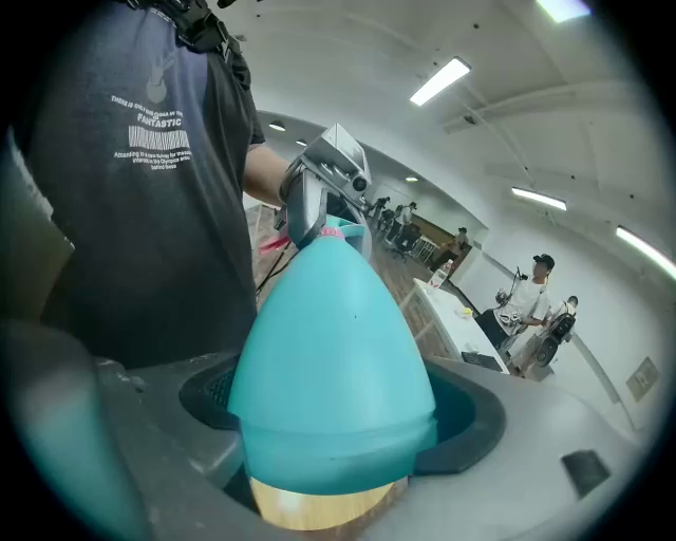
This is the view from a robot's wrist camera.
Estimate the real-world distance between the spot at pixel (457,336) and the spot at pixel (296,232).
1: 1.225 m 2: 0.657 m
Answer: 1
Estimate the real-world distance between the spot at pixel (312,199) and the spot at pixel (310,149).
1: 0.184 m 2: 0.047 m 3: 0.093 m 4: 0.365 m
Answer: 3
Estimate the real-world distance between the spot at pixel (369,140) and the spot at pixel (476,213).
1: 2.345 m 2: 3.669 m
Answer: 2
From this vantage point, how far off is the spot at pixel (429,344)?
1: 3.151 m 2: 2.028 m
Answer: 2
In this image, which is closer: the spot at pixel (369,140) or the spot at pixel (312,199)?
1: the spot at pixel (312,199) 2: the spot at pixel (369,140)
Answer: 1
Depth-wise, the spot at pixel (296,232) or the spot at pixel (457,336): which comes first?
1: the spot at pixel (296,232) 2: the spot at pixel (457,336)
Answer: 1
